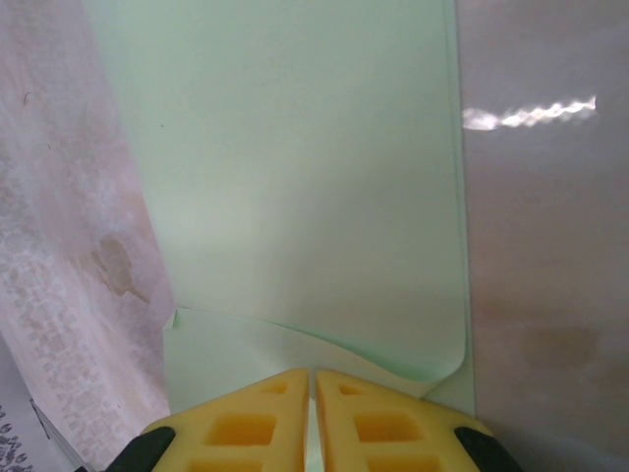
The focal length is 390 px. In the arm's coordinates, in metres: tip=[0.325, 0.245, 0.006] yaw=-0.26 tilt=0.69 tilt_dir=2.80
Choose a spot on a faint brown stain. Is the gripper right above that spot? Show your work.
Faint brown stain: pixel (568, 346)
Where the gripper would land: (317, 385)
Error right in the image ≈ 0.046 m
Error up in the image ≈ 0.035 m
Image right, in the arm's axes = (cos(yaw), sin(yaw)) = (cos(-0.26), sin(-0.26)) = (0.966, -0.257)
Image up, in the arm's axes = (-sin(yaw), cos(yaw)) = (0.257, 0.966)
Move = error right × image right + error up × image up = 0.046 × (0.966, -0.257) + 0.035 × (0.257, 0.966) = (0.053, 0.022) m
New position = tip + move = (0.325, 0.245) + (0.053, 0.022) = (0.378, 0.267) m
Distance to move = √(0.053² + 0.022²) = 0.057 m
Lined up (within 0.02 m)? 0.057 ≥ 0.02, so no
